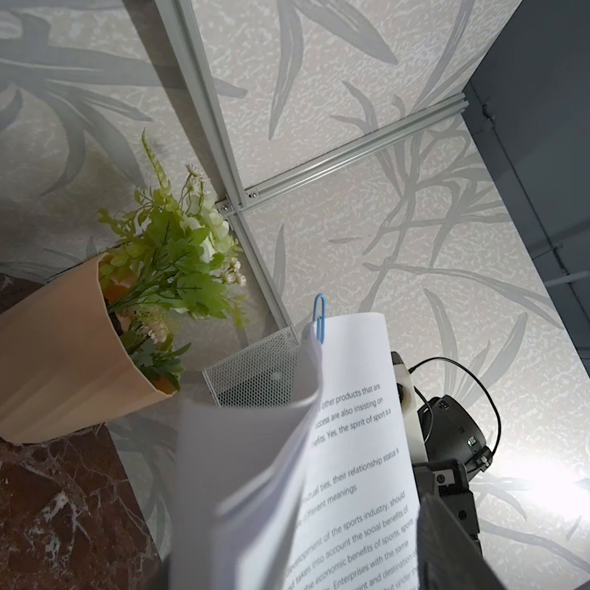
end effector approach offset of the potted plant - 28.1 centimetres.
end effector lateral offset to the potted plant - Left 27.3 centimetres.
